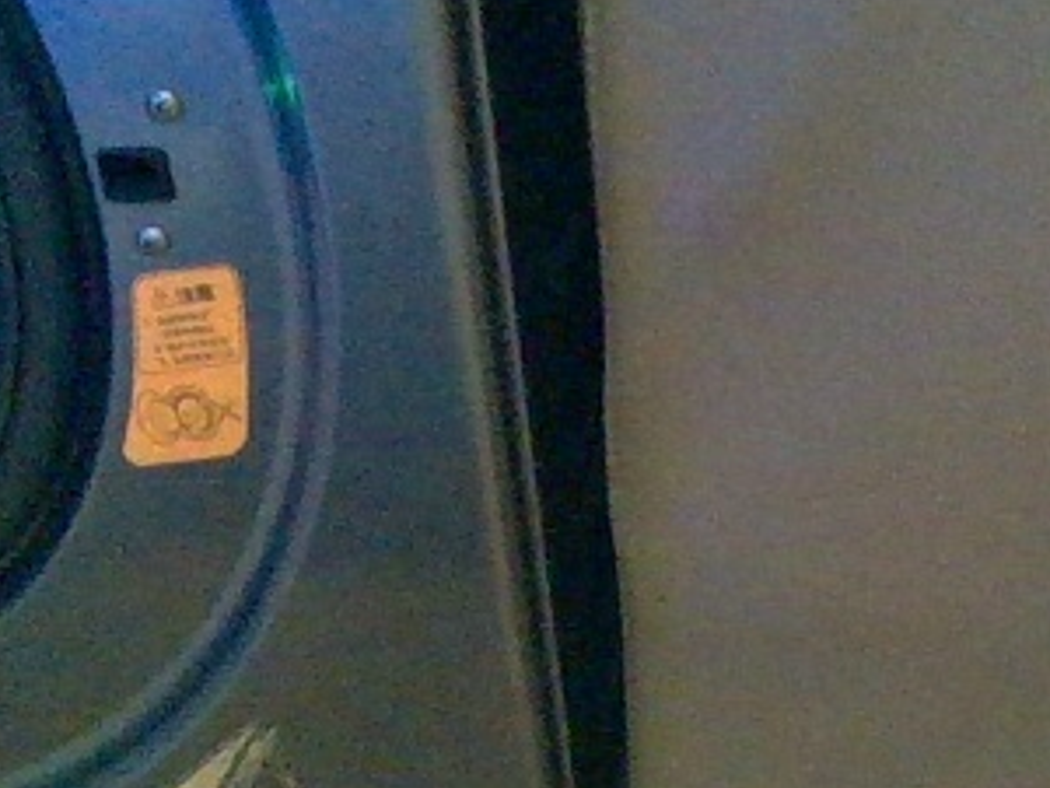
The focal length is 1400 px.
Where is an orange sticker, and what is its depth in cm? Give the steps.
Position in the image: (190, 327)
Endpoints: (134, 365), (246, 365)
Size in pixels = 246 - 134 = 112 px
Actual size ≈ 3.4 cm
Depth = focal length · actual size / size in pixels = 1400 · 3.4 / 112 = 42.5 cm
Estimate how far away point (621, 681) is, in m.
0.525
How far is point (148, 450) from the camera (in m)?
0.420
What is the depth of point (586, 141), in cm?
42.6
